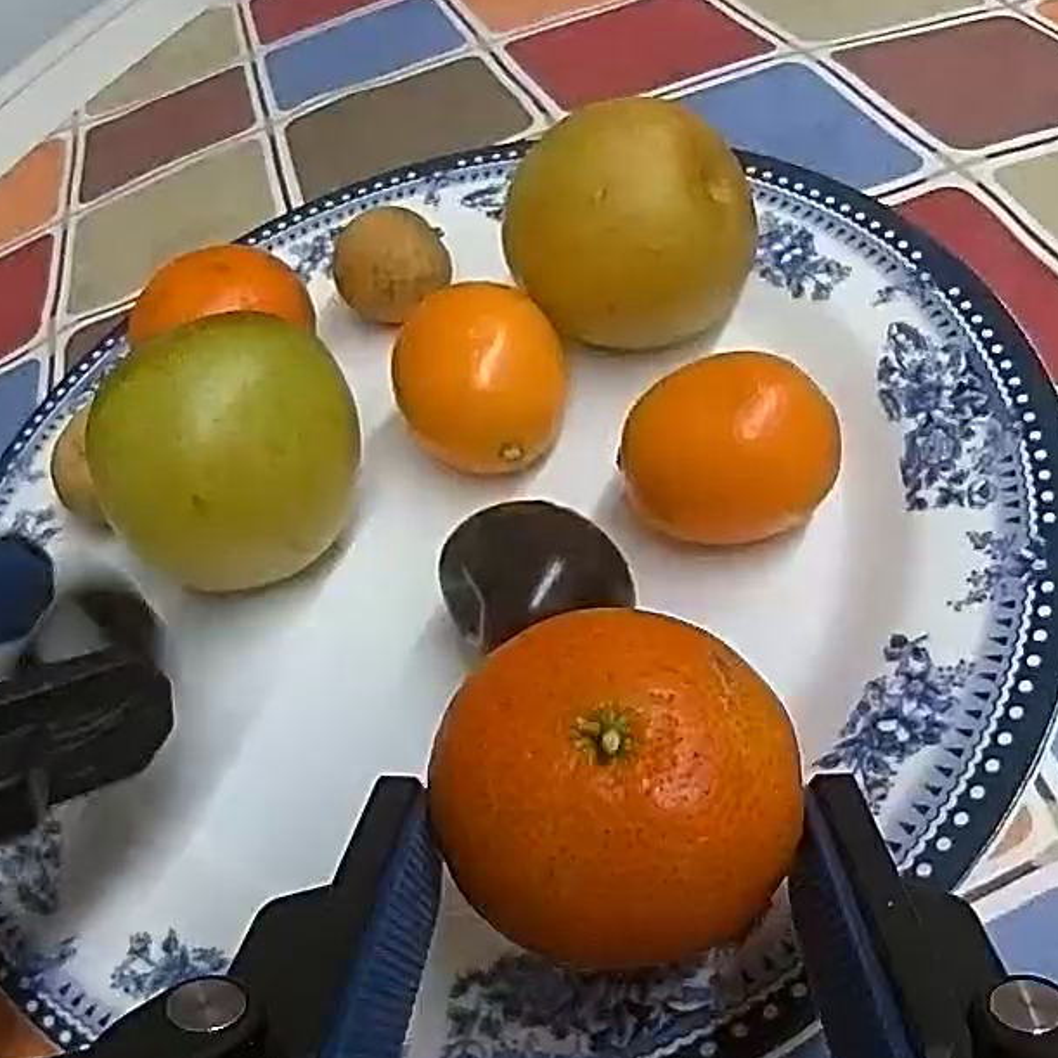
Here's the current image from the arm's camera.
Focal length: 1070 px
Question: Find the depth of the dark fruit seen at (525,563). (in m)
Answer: ~0.153 m

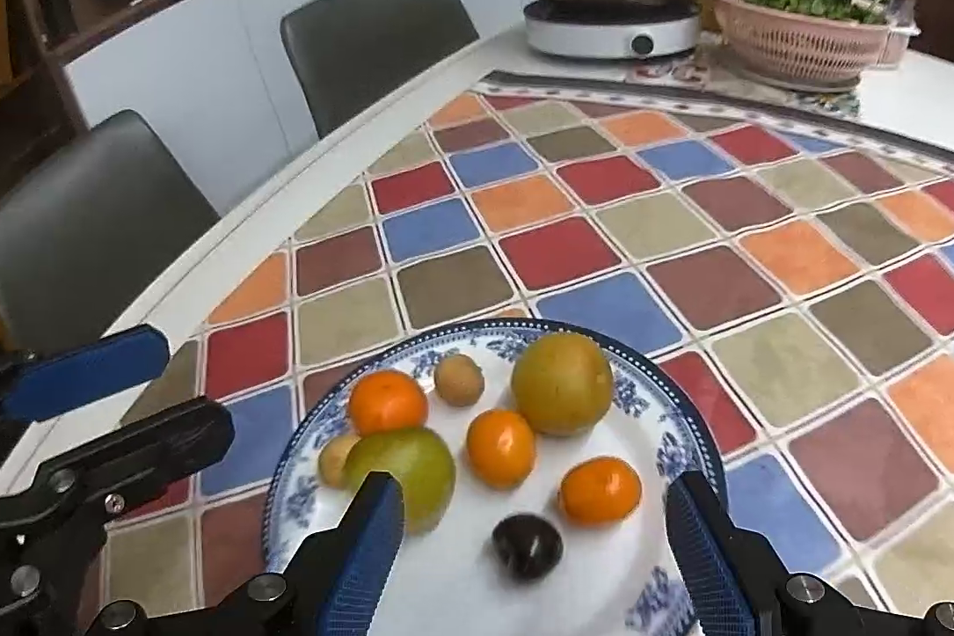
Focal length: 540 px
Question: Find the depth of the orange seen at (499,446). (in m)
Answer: ~0.236 m

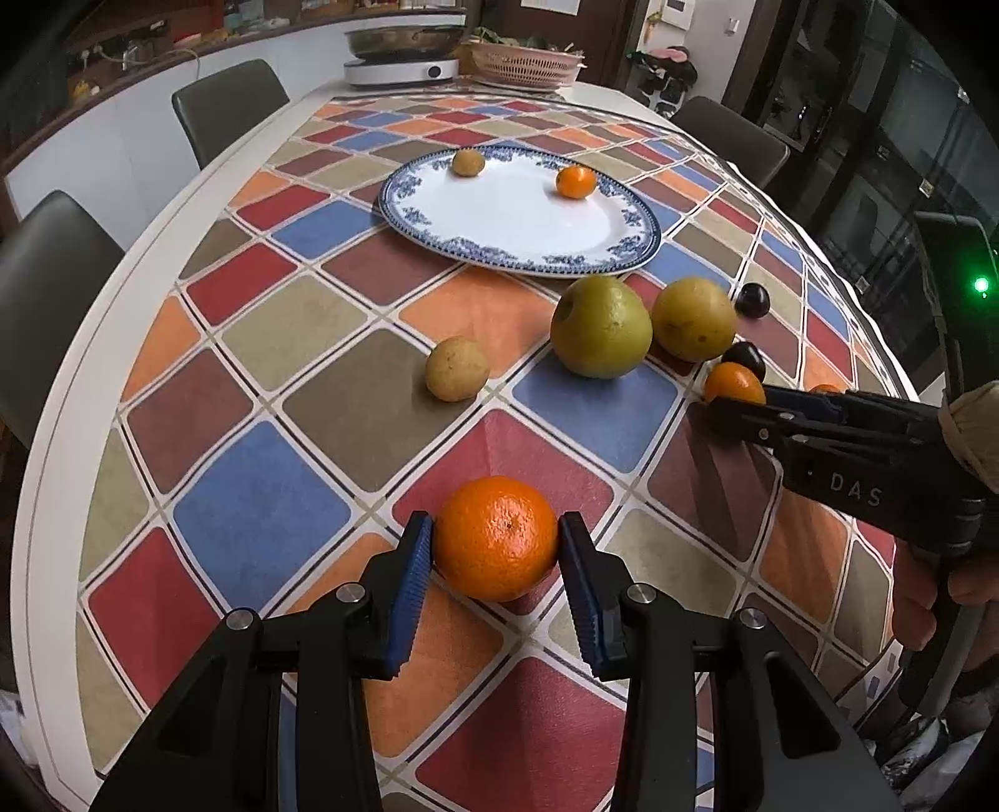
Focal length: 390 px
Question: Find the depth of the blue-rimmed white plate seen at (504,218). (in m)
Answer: ~0.250 m

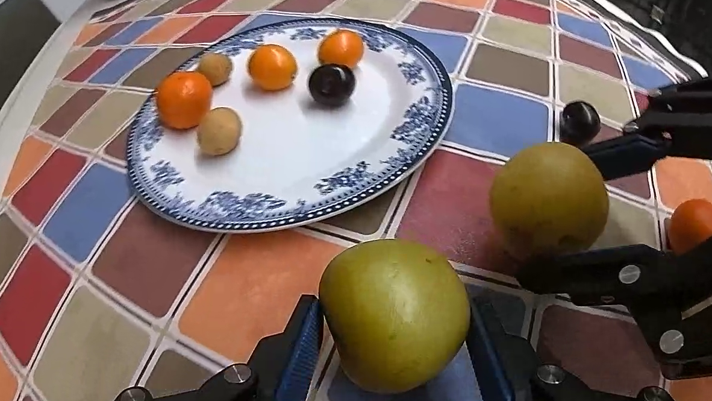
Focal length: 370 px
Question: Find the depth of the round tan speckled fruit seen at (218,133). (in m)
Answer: ~0.186 m

